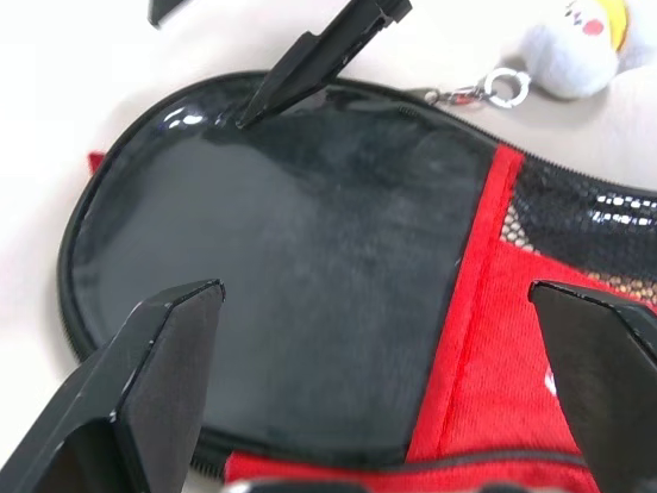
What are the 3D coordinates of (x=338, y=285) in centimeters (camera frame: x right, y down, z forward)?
(0.4, 1.7, 20.2)

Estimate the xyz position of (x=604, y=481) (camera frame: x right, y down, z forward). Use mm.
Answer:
(45, 38, 74)

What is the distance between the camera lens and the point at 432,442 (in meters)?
0.168

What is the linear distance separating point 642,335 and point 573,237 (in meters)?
0.158

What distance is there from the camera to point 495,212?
218mm

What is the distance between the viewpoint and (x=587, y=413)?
80 mm

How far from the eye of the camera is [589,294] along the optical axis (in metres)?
0.084

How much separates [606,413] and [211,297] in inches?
2.91

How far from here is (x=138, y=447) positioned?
0.203ft

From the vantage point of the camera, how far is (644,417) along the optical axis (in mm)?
66

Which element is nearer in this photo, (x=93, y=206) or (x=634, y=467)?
(x=634, y=467)

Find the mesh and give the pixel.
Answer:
[626, 279]

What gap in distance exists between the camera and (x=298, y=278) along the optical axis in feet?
0.670

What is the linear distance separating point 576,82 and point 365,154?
0.414 ft

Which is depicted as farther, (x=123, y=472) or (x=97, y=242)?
(x=97, y=242)

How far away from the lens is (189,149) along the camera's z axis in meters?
0.229

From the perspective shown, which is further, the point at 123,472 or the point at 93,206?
the point at 93,206

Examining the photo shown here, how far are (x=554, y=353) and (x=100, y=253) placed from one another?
175mm
